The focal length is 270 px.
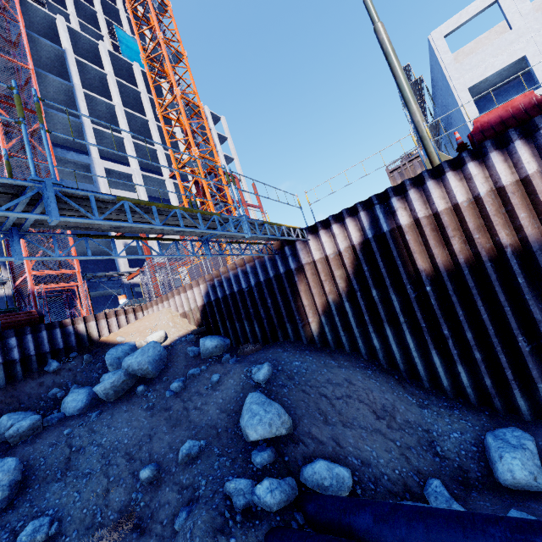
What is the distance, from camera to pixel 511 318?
6.97 metres

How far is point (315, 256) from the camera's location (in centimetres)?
975

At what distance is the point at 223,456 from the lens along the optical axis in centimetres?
639

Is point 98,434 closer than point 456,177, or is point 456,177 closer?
point 456,177

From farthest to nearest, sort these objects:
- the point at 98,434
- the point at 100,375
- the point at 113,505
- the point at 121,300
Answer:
the point at 121,300, the point at 100,375, the point at 98,434, the point at 113,505

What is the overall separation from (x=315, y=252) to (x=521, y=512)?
753 cm

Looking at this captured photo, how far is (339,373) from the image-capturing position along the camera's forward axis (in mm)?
8516

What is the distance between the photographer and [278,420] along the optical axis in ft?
20.5

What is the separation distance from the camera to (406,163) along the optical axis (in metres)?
13.8

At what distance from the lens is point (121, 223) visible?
13.3ft

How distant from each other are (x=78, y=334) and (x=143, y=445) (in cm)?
818

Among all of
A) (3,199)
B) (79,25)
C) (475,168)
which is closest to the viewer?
(3,199)

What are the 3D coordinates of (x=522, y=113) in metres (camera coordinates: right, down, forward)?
(6.52, -4.08, 7.04)

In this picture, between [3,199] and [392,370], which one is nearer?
[3,199]

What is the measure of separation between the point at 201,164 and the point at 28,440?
694 inches

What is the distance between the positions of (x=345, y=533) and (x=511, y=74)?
2693 cm

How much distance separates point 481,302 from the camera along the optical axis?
23.9 feet

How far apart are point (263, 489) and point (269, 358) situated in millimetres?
4585

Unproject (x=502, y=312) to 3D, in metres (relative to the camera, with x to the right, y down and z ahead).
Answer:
(6.06, 1.08, 7.09)

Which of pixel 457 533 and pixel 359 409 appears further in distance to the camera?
pixel 359 409

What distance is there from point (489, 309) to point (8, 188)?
33.3ft

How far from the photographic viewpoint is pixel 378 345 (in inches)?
345

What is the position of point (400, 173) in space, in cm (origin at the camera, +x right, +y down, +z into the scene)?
(688, -518, 1435)
